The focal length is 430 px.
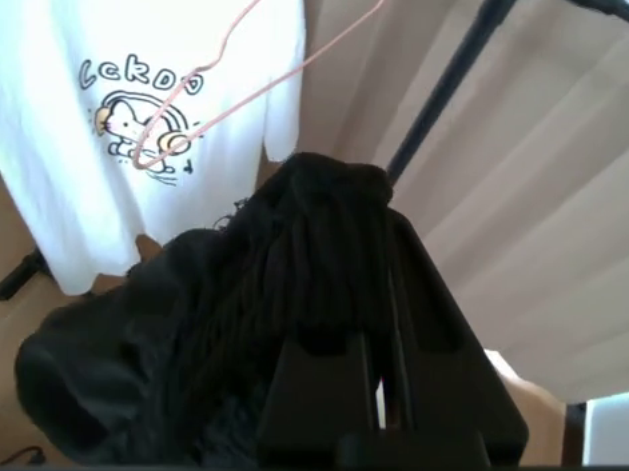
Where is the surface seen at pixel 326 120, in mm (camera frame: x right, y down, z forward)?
(30, -268, 1020)

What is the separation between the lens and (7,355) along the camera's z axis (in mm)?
1141

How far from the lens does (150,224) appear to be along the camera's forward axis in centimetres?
94.7

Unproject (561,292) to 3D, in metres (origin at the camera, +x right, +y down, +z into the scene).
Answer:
(0.640, 0.149, 1.094)

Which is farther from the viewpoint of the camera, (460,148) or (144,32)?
(460,148)

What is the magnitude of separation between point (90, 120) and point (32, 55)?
0.123 m

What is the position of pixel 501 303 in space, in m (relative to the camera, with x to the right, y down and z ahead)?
(0.544, 0.198, 1.236)

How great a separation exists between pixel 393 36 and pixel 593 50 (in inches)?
13.18

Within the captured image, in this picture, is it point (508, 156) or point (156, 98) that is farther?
point (508, 156)

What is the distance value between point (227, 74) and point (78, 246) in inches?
18.08

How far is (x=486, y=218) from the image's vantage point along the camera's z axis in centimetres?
102.3

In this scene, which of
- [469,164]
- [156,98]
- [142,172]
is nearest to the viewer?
[156,98]

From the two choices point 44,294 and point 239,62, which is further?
point 44,294

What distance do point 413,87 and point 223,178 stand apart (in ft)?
1.349

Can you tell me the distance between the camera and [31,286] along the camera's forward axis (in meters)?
1.244

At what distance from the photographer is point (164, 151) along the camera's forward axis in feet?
2.370

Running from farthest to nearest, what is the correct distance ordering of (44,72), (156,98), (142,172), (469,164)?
(469,164) > (142,172) > (156,98) > (44,72)

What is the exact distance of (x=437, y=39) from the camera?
2.519ft

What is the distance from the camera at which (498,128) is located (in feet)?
2.758

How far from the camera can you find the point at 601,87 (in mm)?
700

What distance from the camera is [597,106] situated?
723 mm

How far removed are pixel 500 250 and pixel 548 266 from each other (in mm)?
119

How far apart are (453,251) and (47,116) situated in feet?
3.132
